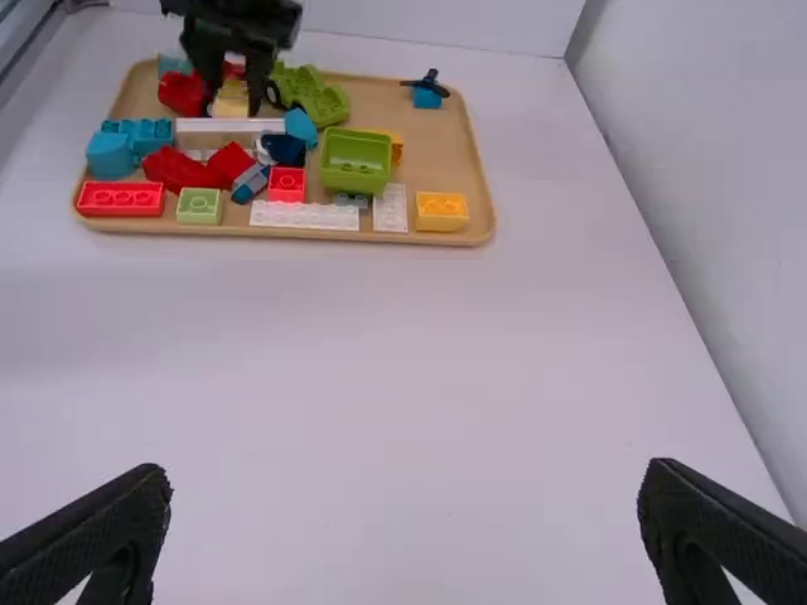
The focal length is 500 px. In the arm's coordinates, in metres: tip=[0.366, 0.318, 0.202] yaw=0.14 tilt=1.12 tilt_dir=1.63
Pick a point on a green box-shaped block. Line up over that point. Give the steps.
Green box-shaped block: pixel (199, 207)
Spot straight below the gripper: below the image
Offset right in the image ≈ -0.145 m
Offset up in the image ≈ 0.293 m
Image right, in the arm's axes = (cos(yaw), sin(yaw)) = (cos(0.14), sin(0.14)) = (0.990, 0.140)
Image up, in the arm's axes = (-sin(yaw), cos(yaw)) = (-0.140, 0.990)
Move = offset right × image right + offset up × image up = -0.145 × (0.990, 0.140) + 0.293 × (-0.140, 0.990) = (-0.185, 0.270) m
Goal = tip + move = (0.366, 0.318) + (-0.185, 0.270) = (0.181, 0.588) m
Length of the move = √((-0.185)² + 0.270²) = 0.327 m
Lined up before the move (within 0.02 m)? 0.327 ≥ 0.02, so no
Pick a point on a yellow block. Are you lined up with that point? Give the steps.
Yellow block: pixel (441, 211)
Spot straight below the gripper: below the image
Offset right in the image ≈ 0.066 m
Offset up in the image ≈ 0.326 m
Image right, in the arm's axes = (cos(yaw), sin(yaw)) = (cos(0.14), sin(0.14)) = (0.990, 0.140)
Image up, in the arm's axes = (-sin(yaw), cos(yaw)) = (-0.140, 0.990)
Move = offset right × image right + offset up × image up = 0.066 × (0.990, 0.140) + 0.326 × (-0.140, 0.990) = (0.020, 0.332) m
Goal = tip + move = (0.366, 0.318) + (0.020, 0.332) = (0.386, 0.650) m
Length of the move = √(0.020² + 0.332²) = 0.333 m
Lined up (within 0.02 m)? 0.333 ≥ 0.02, so no
